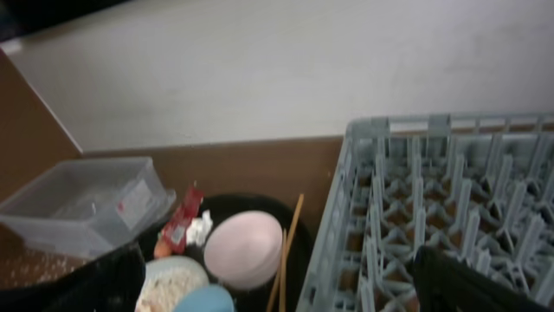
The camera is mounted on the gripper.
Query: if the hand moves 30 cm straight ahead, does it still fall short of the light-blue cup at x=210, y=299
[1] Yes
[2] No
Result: 2
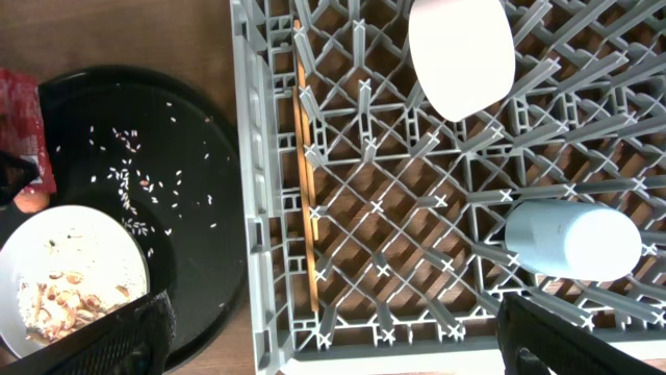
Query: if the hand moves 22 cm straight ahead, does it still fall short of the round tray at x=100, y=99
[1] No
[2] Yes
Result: 2
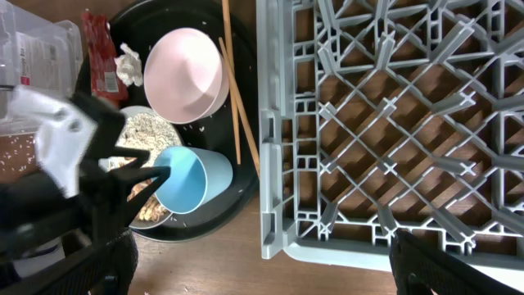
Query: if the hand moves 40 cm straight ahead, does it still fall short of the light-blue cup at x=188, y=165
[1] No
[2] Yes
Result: 1
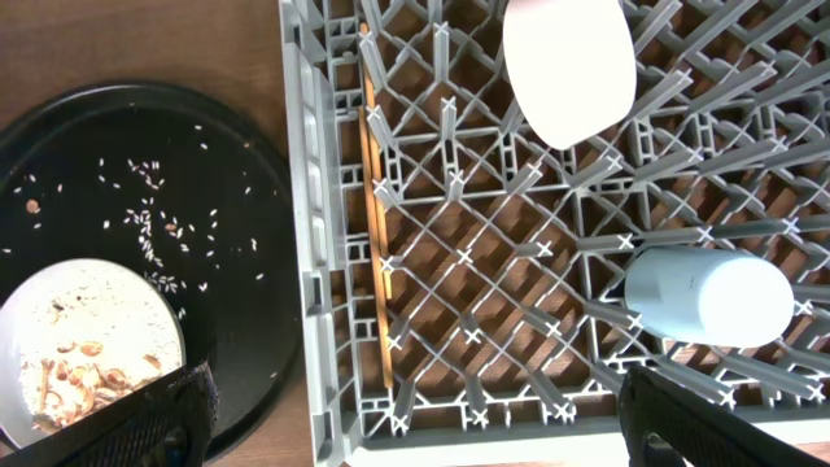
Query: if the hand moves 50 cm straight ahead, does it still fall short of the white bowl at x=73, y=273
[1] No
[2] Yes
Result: 1
